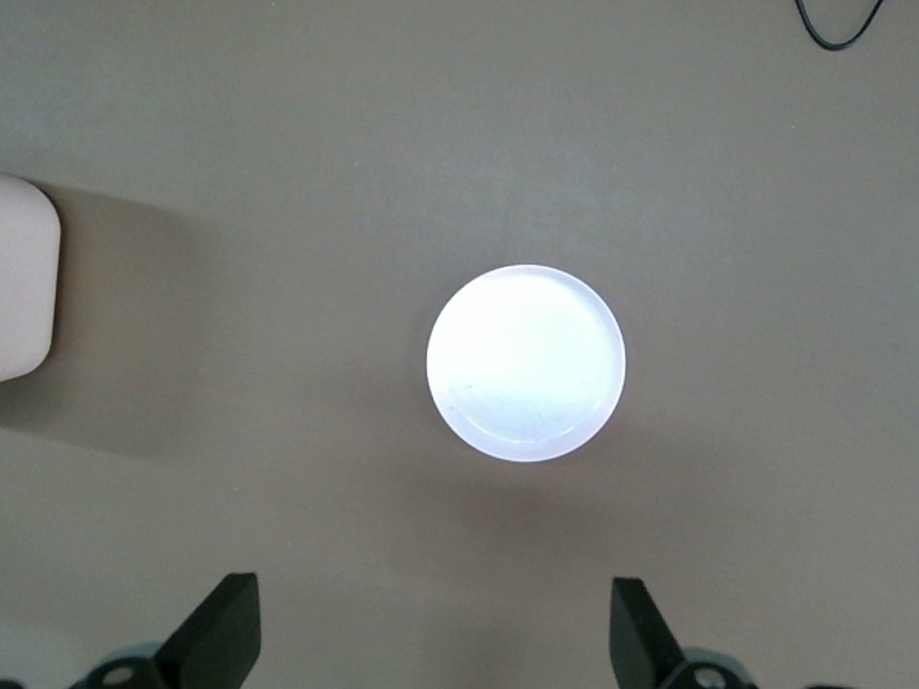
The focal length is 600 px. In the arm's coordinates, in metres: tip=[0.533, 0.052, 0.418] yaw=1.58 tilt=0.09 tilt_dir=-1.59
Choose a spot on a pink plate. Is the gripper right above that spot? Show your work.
Pink plate: pixel (525, 361)
Where the gripper would land: (503, 386)
Gap right in the image ≈ 0.021 m
Gap up in the image ≈ 0.024 m
Image right, in the arm's axes = (cos(yaw), sin(yaw)) = (cos(1.58), sin(1.58)) = (-0.009, 1.000)
Image up, in the arm's axes = (-sin(yaw), cos(yaw)) = (-1.000, -0.009)
Move = gap right × image right + gap up × image up = 0.021 × (-0.009, 1.000) + 0.024 × (-1.000, -0.009) = (-0.024, 0.021) m
Target = tip + move = (0.533, 0.052) + (-0.024, 0.021) = (0.509, 0.073) m
Distance to move = √((-0.024)² + 0.021²) = 0.032 m
Lined up (within 0.02 m)? 0.032 ≥ 0.02, so no
